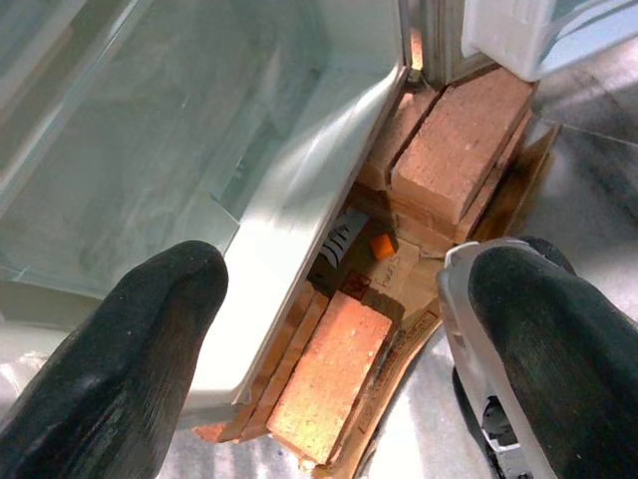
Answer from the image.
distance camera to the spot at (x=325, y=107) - 47 cm
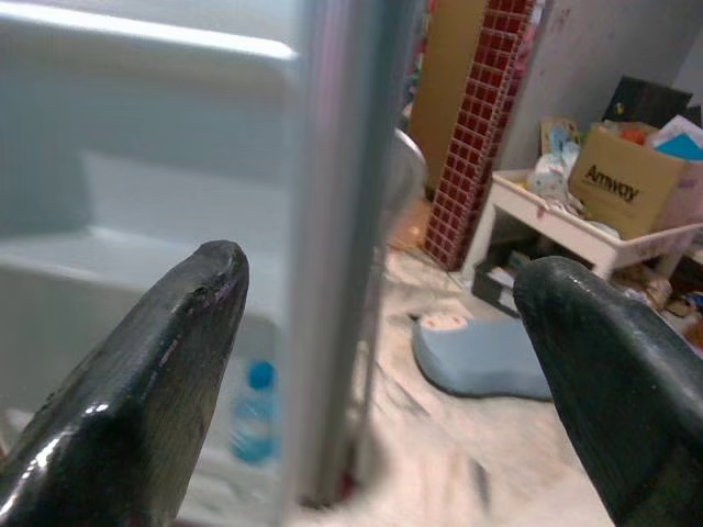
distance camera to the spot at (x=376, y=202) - 35 cm
